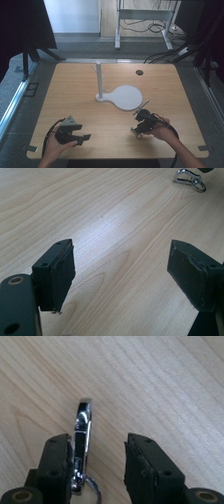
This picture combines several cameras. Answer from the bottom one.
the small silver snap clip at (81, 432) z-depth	9.7 centimeters
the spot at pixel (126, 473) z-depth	10.6 centimeters
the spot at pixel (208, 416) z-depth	14.2 centimeters
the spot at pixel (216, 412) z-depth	14.2 centimeters
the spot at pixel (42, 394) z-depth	13.9 centimeters
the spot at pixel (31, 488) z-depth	6.9 centimeters
